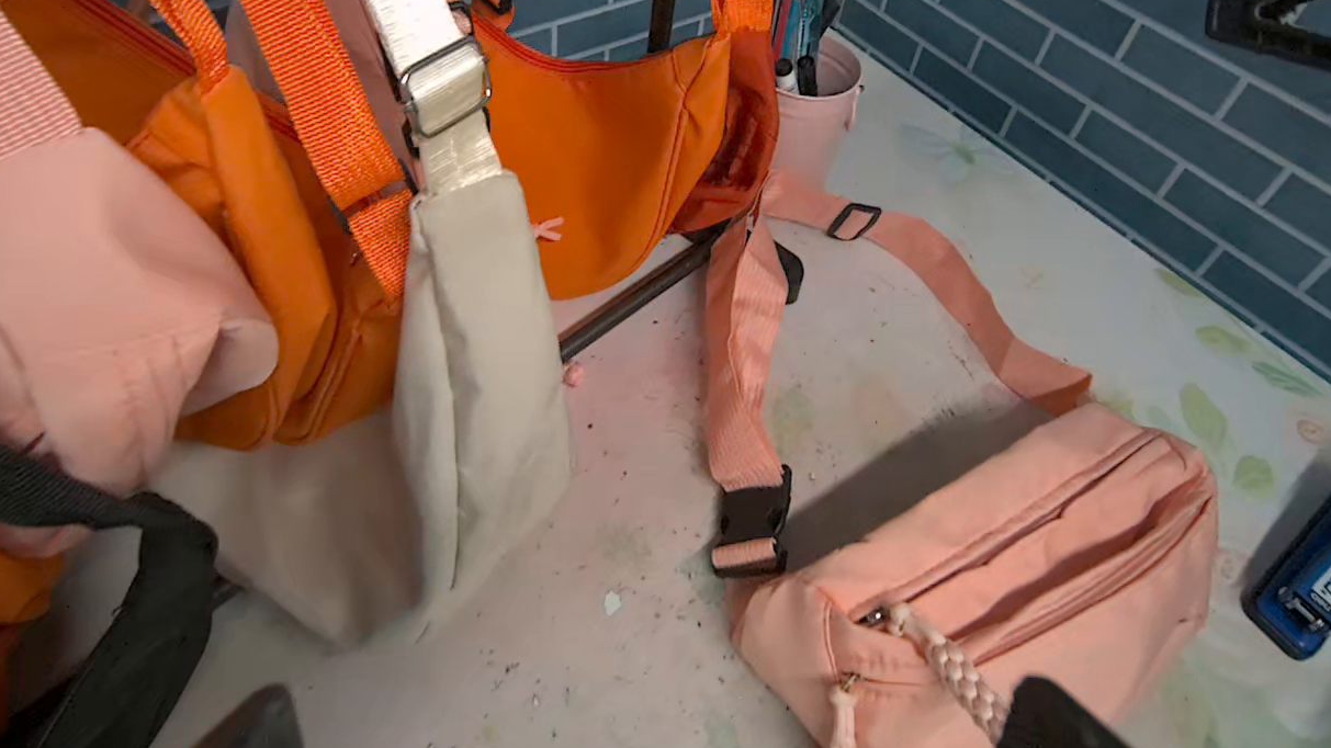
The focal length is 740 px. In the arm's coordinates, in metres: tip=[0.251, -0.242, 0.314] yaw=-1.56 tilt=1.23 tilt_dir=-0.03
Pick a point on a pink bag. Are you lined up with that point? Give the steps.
Pink bag: pixel (989, 593)
Where the gripper would land, going straight down: below the image
Gap right in the image ~ 0.191 m
Gap up in the image ~ 0.110 m
Image right, in the arm's axes = (cos(yaw), sin(yaw)) = (cos(-1.56), sin(-1.56)) = (0.011, -1.000)
Image up, in the arm's axes = (-sin(yaw), cos(yaw)) = (1.000, 0.011)
Move = gap right * image right + gap up * image up = 0.191 * (0.011, -1.000) + 0.110 * (1.000, 0.011) = (0.112, -0.190) m
New position = tip + move = (0.251, -0.242) + (0.112, -0.190) = (0.363, -0.432) m
Distance to move = sqrt(0.112**2 + (-0.190)**2) = 0.221 m
Lined up (within 0.02 m)? 0.221 >= 0.02, so no
